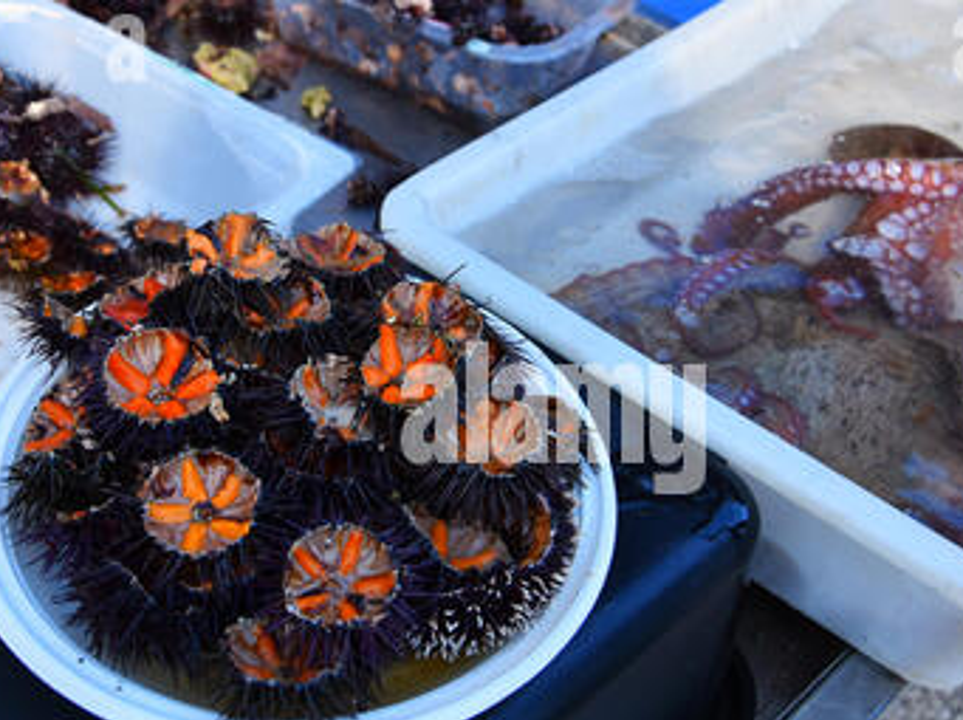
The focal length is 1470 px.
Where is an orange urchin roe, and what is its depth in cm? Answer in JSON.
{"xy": [159, 376], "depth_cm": 55.6}
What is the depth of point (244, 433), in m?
0.571
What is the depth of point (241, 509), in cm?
54.2
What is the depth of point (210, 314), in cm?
58.6
